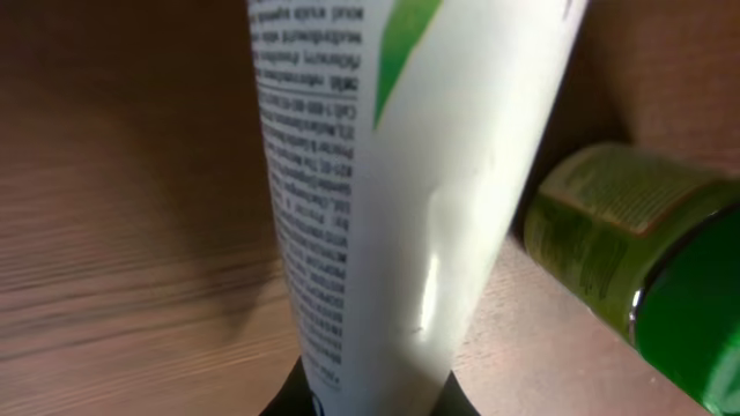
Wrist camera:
Estimate how far from the lens the spot at pixel (x=189, y=299) is. [centimeters]

Approximately 14.4 centimetres.

Camera-to-yellow-green label at (x=626, y=254) range (centimeters)?

Approximately 11.8 centimetres.

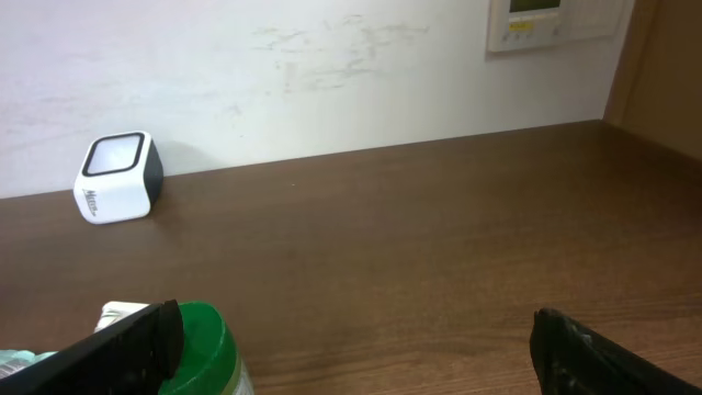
Estimate how far from the lens the scanner at (x=119, y=175) is. [centimeters]

Approximately 47.6 centimetres.

Camera-to-spot at pixel (x=146, y=116) range (centimeters)?

Approximately 56.2 centimetres.

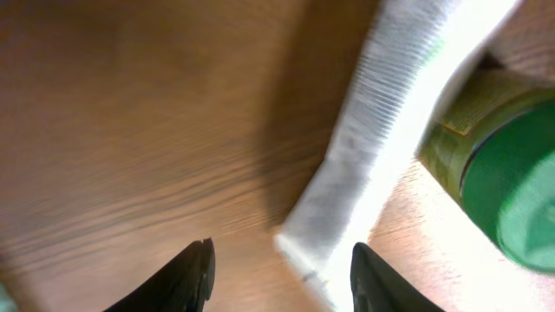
Estimate how far from the lens the spot at pixel (x=382, y=224) is. [centimeters]

Approximately 20.5 centimetres.

Camera-to-white packet at (x=364, y=165) range (centimeters)?

Approximately 18.4 centimetres.

